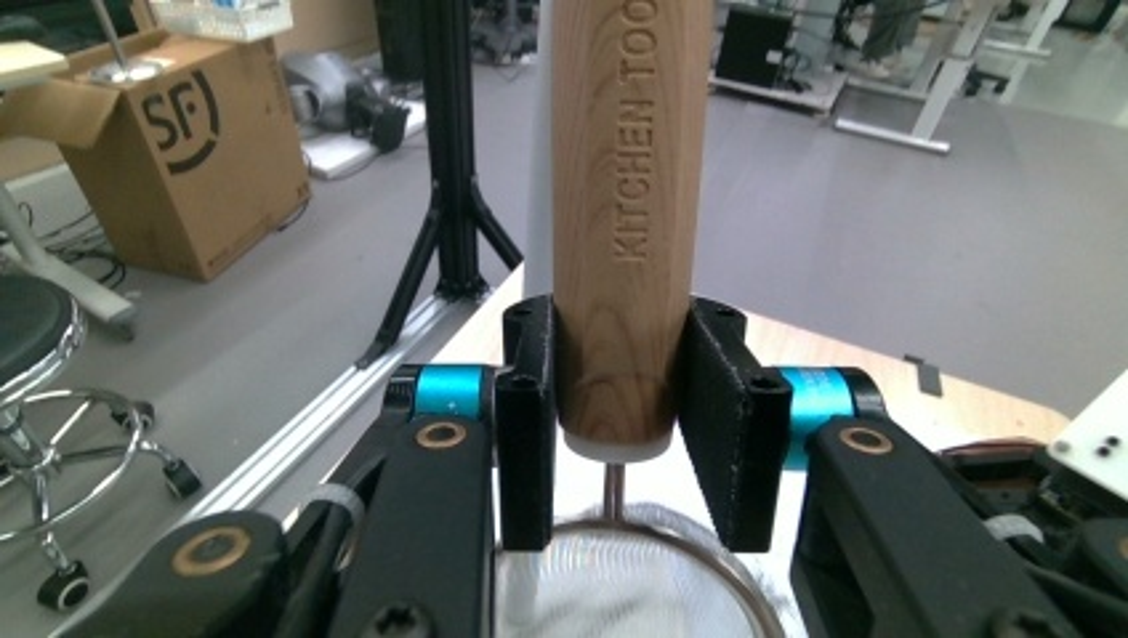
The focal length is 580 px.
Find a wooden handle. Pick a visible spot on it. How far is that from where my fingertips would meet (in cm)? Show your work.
Where the fingertips would meet: at (613, 357), depth ≈ 11.4 cm
Wooden handle: at (629, 43), depth ≈ 8.1 cm
Forward = object depth − fingertip depth = 8.1 − 11.4 = -3.3 cm
Right of the fingertips ≈ -0.1 cm
Down from the fingertips ≈ -4.6 cm
Total distance = √(forward² + right² + down²) = √((-3.3)² + (-0.1)² + (-4.6)²) = 5.7 cm
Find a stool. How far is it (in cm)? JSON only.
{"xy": [41, 315], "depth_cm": 84.3}
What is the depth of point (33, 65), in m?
1.044
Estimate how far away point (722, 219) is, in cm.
199.9
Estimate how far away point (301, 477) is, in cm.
113.6
